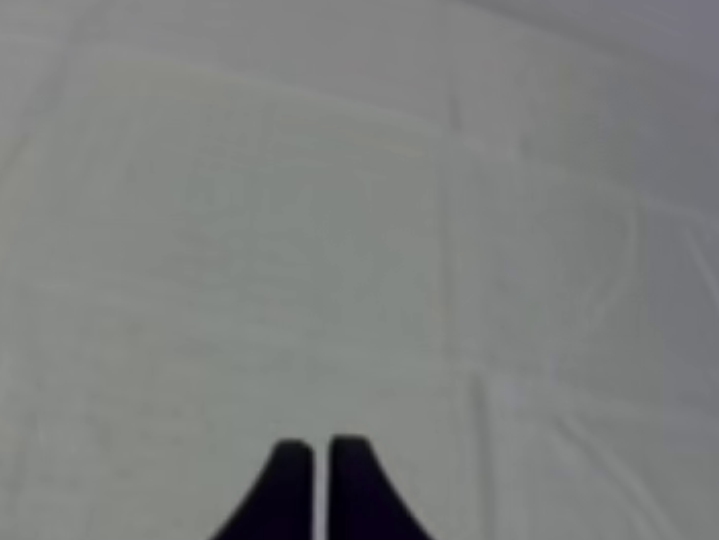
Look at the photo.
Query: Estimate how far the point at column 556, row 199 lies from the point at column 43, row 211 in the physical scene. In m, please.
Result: 0.286 m
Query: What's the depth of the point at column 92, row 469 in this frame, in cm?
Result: 27.0 cm
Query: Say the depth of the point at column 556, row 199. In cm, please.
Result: 46.1 cm
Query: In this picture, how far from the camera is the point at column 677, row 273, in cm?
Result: 44.6 cm
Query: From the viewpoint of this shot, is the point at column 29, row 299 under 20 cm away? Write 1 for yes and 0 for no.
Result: 0
